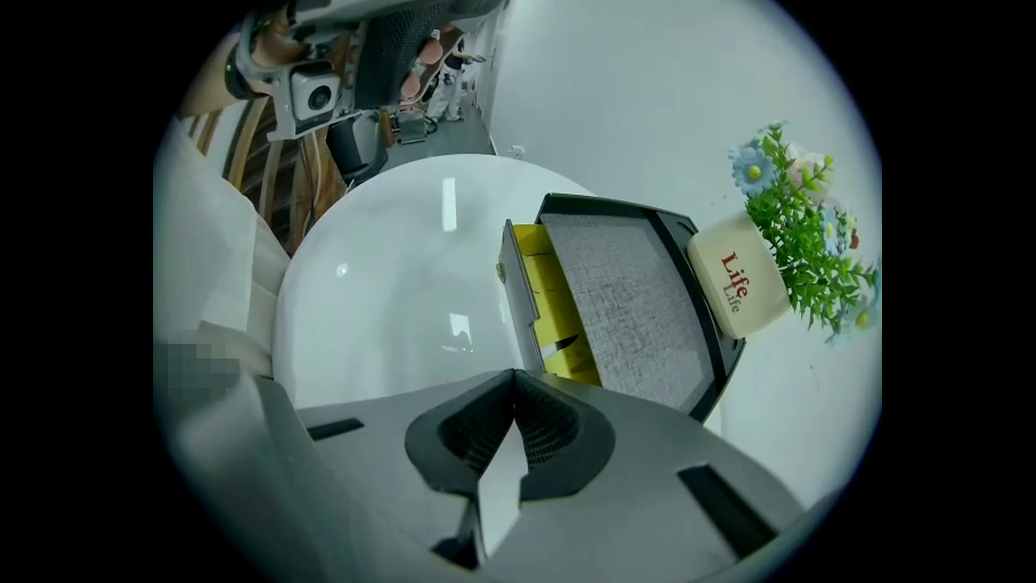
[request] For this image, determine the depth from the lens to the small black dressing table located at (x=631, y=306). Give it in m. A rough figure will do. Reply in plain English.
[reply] It's 0.12 m away.
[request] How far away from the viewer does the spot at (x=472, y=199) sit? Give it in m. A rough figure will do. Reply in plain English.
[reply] Estimated at 0.21 m.
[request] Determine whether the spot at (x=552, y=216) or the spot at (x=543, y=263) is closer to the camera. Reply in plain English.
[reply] Closer: the spot at (x=552, y=216)
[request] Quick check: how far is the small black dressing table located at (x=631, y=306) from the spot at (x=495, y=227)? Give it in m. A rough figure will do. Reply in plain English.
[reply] Close to 0.17 m.
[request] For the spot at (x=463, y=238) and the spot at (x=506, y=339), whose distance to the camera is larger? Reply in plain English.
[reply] The spot at (x=463, y=238) sits farther back.
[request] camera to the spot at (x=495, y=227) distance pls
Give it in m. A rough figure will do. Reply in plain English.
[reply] 0.20 m or so.
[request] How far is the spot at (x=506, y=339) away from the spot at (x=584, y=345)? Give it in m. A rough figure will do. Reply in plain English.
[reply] roughly 0.07 m
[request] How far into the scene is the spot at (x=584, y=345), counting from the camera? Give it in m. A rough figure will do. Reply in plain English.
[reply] Maybe 0.15 m.
